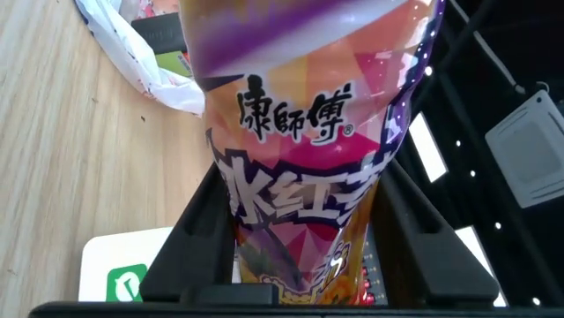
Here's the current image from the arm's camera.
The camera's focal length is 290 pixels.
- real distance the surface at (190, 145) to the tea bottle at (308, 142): 34.4 cm
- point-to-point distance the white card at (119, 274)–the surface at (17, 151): 7.1 cm
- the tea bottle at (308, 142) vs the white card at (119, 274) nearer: the tea bottle
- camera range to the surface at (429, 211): 8.4 cm
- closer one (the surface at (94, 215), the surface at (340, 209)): the surface at (340, 209)
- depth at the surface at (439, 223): 8.1 cm
